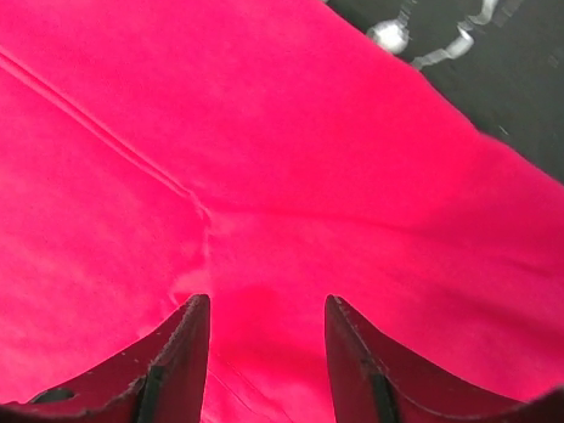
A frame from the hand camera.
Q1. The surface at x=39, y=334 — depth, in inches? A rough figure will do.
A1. Its depth is about 9 in.

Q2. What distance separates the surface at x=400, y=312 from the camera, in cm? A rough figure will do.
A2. 20 cm or so.

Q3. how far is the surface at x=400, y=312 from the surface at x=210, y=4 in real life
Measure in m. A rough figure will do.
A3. roughly 0.14 m

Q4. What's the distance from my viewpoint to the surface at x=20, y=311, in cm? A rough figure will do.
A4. Somewhere near 22 cm.

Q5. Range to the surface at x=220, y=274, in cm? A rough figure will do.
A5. It's 20 cm away.

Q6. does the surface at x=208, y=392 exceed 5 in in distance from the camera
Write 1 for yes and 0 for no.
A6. 1

